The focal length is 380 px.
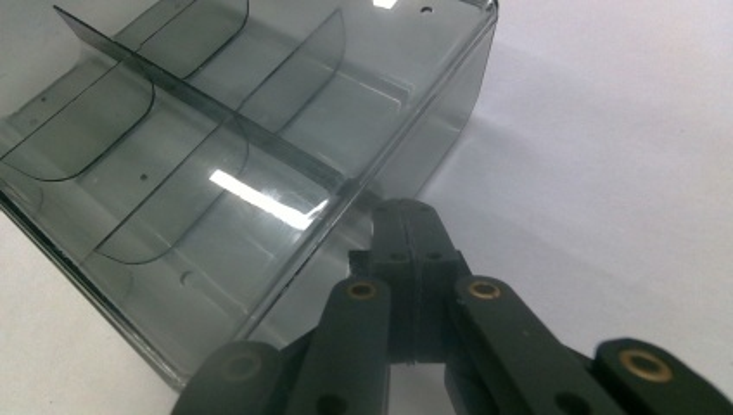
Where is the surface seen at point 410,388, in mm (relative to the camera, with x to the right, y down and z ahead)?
(13, 52, 107)

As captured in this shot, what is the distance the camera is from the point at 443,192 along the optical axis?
0.13m

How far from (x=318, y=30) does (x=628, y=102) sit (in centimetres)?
13.3

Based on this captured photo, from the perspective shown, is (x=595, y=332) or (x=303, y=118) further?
(x=303, y=118)

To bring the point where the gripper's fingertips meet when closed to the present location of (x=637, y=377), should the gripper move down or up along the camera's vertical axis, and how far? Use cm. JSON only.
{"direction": "down", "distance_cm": 1.7}

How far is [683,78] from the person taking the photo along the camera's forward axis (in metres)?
0.14

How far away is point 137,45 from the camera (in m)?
0.19

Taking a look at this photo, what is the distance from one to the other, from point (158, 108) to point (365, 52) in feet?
0.31

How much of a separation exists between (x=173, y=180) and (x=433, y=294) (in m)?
0.12

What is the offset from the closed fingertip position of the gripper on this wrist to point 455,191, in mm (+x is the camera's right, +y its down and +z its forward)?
(23, -12, 20)

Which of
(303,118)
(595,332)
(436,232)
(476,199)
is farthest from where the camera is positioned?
(303,118)

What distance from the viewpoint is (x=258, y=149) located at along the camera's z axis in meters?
0.14

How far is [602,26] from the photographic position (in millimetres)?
160

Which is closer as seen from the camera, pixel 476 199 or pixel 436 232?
pixel 436 232

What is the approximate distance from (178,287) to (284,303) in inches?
1.50

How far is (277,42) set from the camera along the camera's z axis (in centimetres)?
17.4

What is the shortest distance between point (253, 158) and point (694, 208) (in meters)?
0.15

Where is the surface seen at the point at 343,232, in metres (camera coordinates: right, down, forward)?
(-0.008, 0.009, 0.128)

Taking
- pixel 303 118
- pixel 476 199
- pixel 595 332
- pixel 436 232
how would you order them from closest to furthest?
pixel 436 232 < pixel 595 332 < pixel 476 199 < pixel 303 118

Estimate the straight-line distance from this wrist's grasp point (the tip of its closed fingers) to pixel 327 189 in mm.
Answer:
35

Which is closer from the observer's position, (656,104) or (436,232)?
(436,232)

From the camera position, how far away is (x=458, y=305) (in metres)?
0.07

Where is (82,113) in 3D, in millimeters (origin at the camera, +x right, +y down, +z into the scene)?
(-129, -42, 169)

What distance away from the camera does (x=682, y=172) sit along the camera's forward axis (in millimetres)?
127

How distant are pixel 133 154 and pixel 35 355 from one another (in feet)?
0.26

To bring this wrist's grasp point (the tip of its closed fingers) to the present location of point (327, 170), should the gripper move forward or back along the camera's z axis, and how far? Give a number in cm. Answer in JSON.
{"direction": "forward", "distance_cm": 2.2}

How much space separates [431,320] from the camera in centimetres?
7.7
